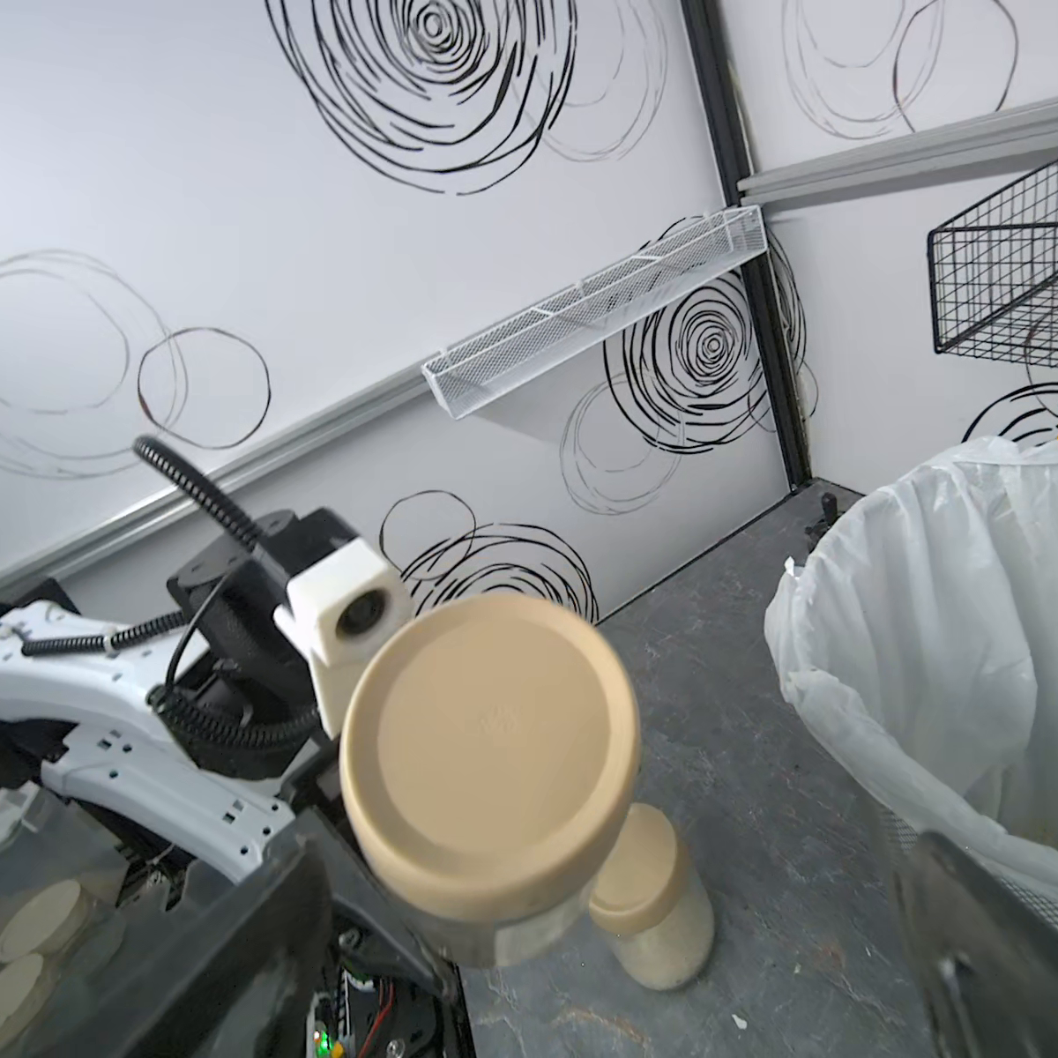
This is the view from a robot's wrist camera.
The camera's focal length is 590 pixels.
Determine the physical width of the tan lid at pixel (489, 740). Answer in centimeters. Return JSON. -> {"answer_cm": 7.8}
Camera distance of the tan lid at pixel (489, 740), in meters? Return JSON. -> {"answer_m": 0.162}
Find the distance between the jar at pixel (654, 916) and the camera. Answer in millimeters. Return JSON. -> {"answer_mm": 406}
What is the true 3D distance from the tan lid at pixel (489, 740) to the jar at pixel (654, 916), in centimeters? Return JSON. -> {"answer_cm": 31.8}
